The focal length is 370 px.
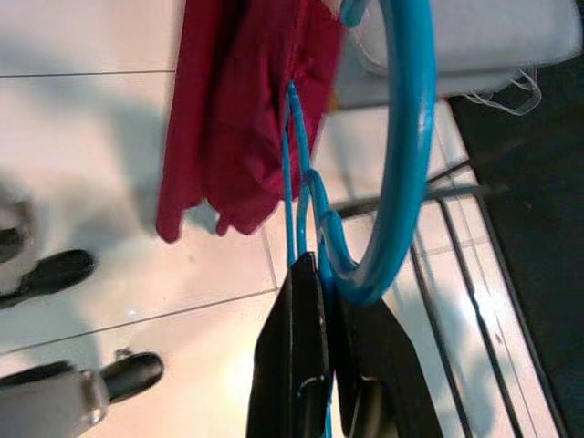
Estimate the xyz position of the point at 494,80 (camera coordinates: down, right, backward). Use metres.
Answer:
(-0.339, 0.519, -0.938)

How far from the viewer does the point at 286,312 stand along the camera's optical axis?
3.05 inches

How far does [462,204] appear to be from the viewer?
1037 millimetres

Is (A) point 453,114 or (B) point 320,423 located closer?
(B) point 320,423

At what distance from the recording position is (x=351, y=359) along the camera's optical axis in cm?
6.8

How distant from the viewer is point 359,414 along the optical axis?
67mm

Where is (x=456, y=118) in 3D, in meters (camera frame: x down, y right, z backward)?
(-0.293, 0.509, -1.130)

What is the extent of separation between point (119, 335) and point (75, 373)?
343 millimetres

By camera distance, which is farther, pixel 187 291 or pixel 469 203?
pixel 469 203

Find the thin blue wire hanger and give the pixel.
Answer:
(401, 155)

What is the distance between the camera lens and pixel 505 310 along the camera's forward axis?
38.77 inches

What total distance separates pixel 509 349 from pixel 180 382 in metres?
0.823

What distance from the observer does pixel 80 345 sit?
70.8 cm

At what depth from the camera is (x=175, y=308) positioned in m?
0.772

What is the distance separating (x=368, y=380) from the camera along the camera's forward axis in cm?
6.4

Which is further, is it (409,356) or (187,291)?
(187,291)

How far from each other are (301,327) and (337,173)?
89.6 cm
